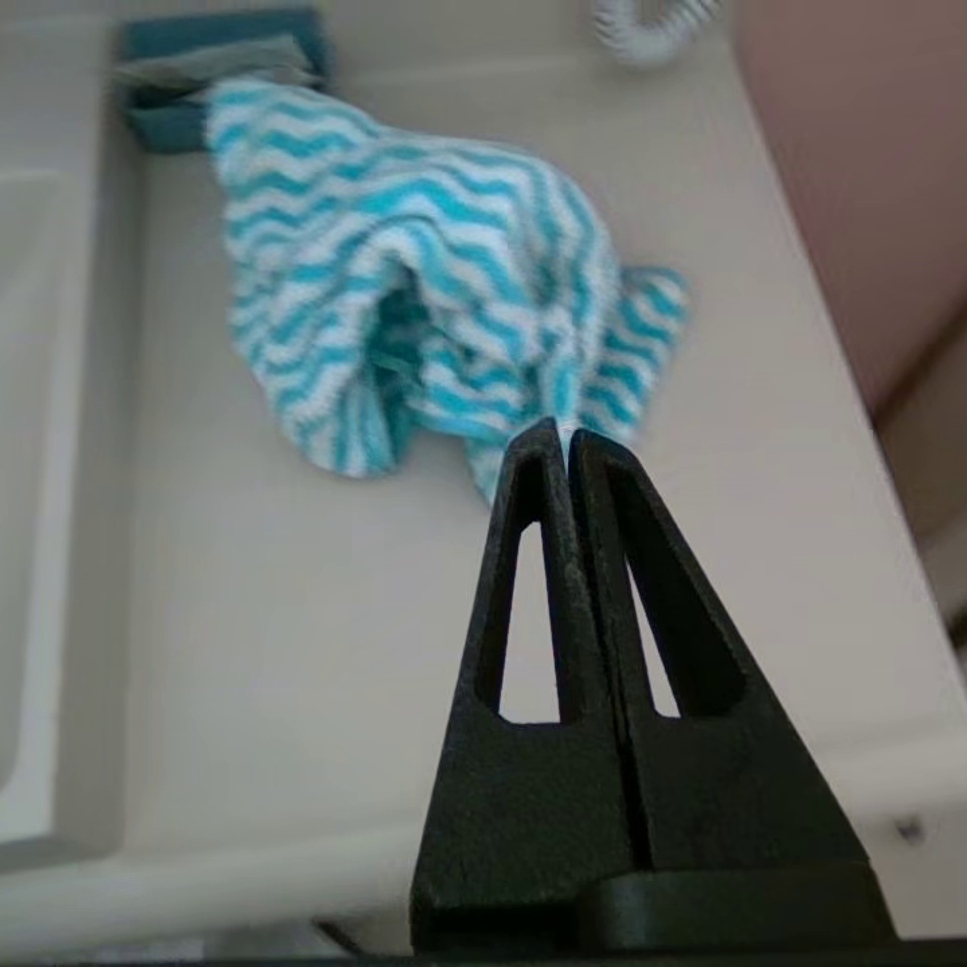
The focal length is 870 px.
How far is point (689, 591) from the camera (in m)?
0.10
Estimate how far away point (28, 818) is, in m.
0.32
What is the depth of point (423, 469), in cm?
44.0
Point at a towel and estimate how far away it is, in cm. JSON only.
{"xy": [408, 223], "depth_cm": 35.2}
